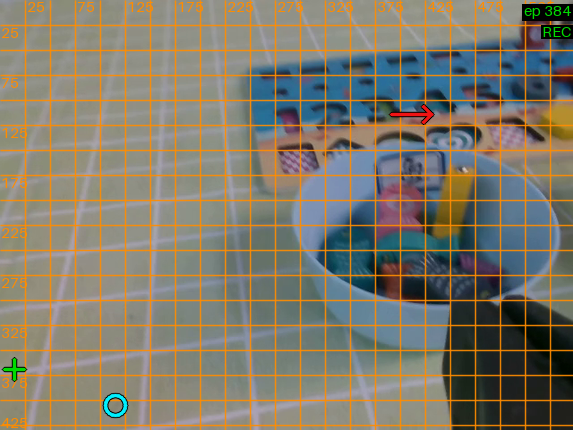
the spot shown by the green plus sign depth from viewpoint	255 mm
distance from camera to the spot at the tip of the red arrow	399 mm
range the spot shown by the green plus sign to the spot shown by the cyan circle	56 mm
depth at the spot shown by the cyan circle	239 mm
